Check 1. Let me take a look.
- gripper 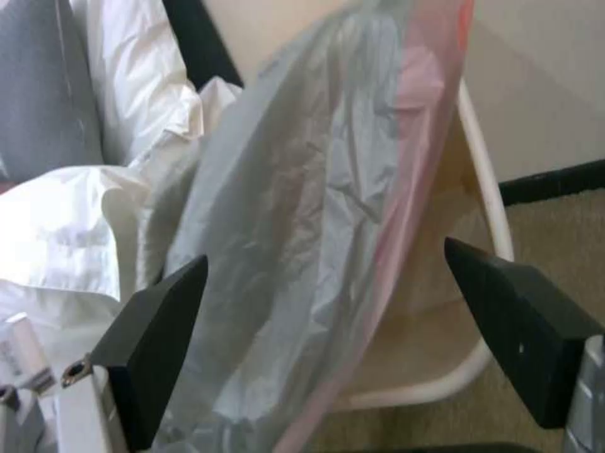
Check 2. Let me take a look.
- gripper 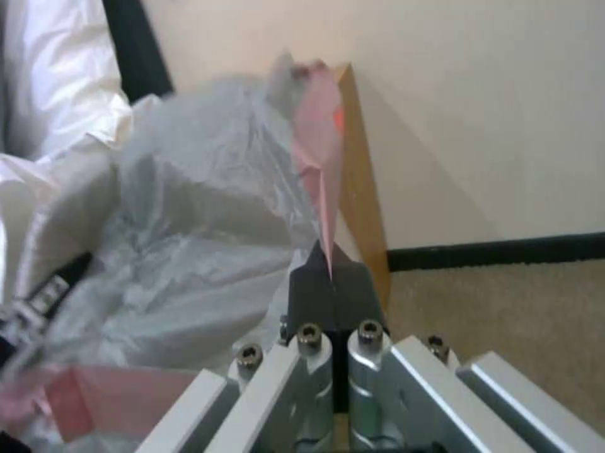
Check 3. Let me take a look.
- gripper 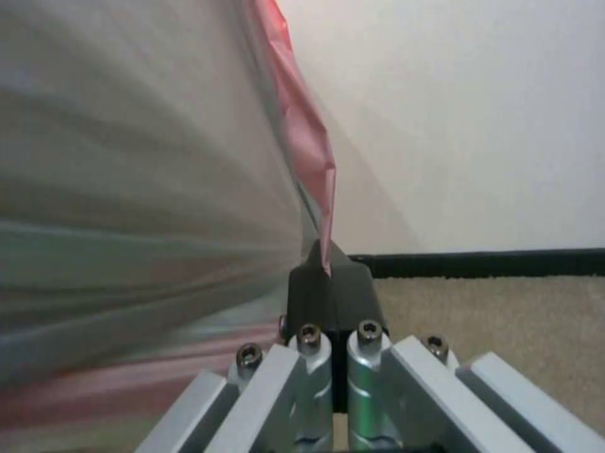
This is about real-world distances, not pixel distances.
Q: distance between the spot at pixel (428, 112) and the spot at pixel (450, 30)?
4.4 inches.

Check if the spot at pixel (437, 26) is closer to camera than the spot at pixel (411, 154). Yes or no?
Yes.

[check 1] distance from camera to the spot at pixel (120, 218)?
15.2 inches.

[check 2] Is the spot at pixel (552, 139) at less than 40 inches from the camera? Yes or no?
Yes.

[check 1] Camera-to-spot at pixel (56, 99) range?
24.7 inches.

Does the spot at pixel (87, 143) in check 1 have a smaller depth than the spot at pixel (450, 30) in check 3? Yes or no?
No.

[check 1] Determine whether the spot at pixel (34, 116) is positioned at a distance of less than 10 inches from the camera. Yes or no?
No.

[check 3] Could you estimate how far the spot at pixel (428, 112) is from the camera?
23.7 inches.

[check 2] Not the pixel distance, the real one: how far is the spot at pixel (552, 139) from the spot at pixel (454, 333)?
13.9 inches.

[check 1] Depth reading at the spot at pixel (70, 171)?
16.5 inches.

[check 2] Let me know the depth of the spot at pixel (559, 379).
21.3 inches.

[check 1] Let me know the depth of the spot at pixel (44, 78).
24.4 inches.

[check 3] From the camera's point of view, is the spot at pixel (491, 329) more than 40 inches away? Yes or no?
No.

